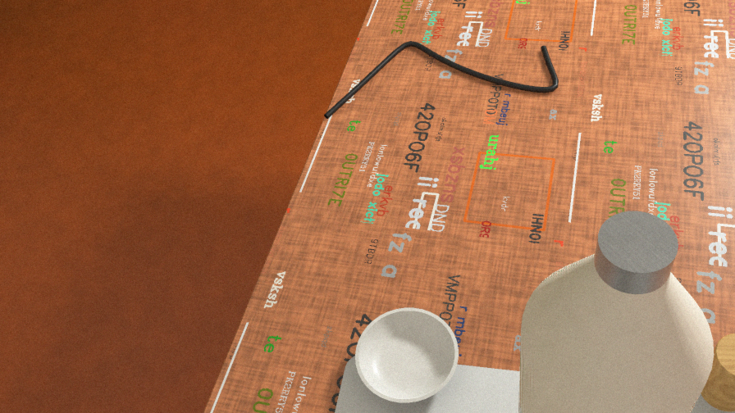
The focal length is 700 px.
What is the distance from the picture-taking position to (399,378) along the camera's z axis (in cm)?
58.7

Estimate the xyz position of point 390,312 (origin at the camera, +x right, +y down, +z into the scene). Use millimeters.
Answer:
(20, 92, 610)

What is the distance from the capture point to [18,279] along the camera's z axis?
193.9 cm

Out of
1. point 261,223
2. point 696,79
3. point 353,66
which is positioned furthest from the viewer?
point 261,223

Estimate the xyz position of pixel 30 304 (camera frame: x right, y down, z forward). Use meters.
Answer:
(-0.900, 0.262, 1.878)

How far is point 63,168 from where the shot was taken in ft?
7.179

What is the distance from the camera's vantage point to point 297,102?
220.8cm

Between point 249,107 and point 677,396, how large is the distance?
2024 mm

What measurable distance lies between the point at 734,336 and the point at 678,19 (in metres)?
0.445

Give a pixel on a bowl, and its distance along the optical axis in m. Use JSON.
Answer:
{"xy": [407, 355], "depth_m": 0.599}

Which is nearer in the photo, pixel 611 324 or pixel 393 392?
pixel 611 324

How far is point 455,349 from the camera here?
1.898 ft

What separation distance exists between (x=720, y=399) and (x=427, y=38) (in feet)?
1.712

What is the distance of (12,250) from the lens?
200.9 centimetres

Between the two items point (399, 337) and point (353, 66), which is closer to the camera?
point (399, 337)

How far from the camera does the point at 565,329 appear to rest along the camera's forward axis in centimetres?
31.3

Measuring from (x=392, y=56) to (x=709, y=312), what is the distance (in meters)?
0.452

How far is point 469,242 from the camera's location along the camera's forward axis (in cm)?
66.7
